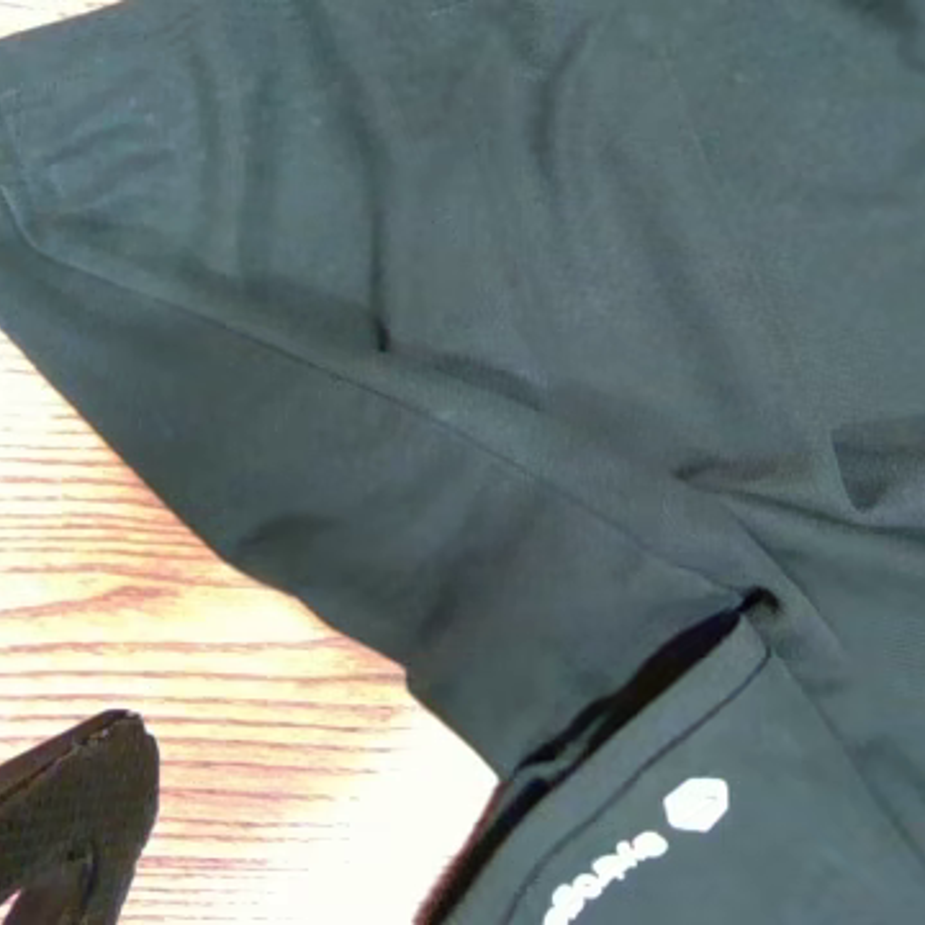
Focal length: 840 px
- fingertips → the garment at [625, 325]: 20.3 centimeters
